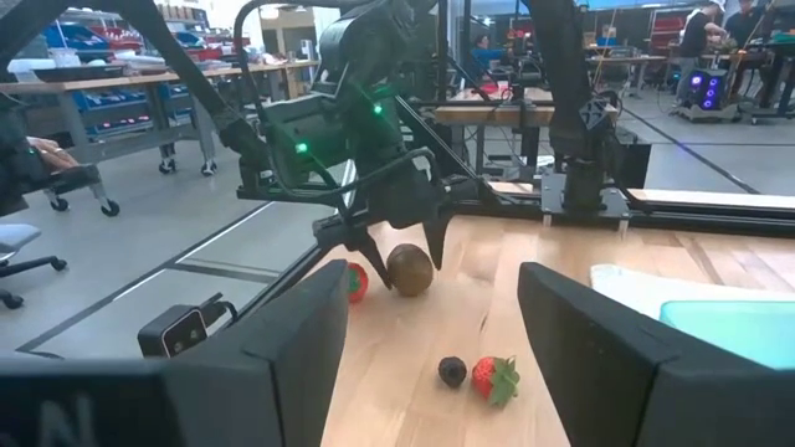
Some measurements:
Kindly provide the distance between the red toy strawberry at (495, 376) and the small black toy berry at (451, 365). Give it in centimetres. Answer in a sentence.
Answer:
The vector from the red toy strawberry at (495, 376) to the small black toy berry at (451, 365) has a length of 3.7 centimetres.
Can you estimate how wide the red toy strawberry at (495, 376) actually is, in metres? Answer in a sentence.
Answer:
The red toy strawberry at (495, 376) has a width of 0.035 metres.
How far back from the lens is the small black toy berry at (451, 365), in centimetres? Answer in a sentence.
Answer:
Relative to the camera, the small black toy berry at (451, 365) sits at a depth of 33.0 centimetres.
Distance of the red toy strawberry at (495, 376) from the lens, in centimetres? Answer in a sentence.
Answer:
The estimated depth of the red toy strawberry at (495, 376) from the camera is 30.8 centimetres.
